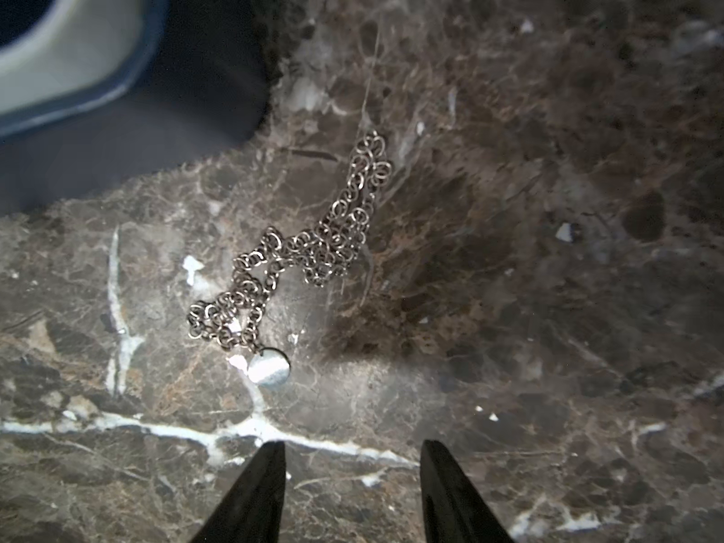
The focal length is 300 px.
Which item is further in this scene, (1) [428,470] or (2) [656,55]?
(2) [656,55]

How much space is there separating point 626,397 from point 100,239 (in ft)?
0.754

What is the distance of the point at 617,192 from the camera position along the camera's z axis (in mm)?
118

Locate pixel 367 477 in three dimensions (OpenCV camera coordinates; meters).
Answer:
(0.002, 0.092, 0.143)

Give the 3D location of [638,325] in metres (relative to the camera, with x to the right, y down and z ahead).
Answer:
(0.112, 0.021, 0.129)

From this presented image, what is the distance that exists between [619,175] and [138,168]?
17.2 centimetres

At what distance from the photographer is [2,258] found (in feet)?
0.393

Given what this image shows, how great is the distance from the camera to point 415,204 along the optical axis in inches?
4.66

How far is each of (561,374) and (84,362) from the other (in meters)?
0.210

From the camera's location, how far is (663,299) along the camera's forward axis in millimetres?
127

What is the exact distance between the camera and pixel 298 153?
0.373ft

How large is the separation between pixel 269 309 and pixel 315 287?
0.022m

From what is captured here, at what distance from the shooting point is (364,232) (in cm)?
11.9

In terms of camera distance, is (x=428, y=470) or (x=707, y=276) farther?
(x=707, y=276)

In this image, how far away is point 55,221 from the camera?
0.117 meters

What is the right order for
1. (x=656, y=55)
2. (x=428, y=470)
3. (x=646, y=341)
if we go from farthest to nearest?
(x=646, y=341) → (x=656, y=55) → (x=428, y=470)

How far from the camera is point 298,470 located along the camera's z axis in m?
0.142
